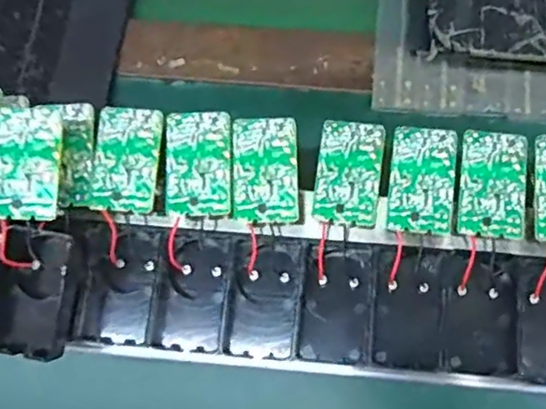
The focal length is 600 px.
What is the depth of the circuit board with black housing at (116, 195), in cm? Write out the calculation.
Edges: (130, 107), (114, 344)
Physical span ≈ 14.4 cm
Span in pixels = √((130 − 114)² + (344 − 107)²) = 238 px
Depth = focal length × physical span ÷ span in pixels = 600 × 14.4 ÷ 238 = 36.3 cm
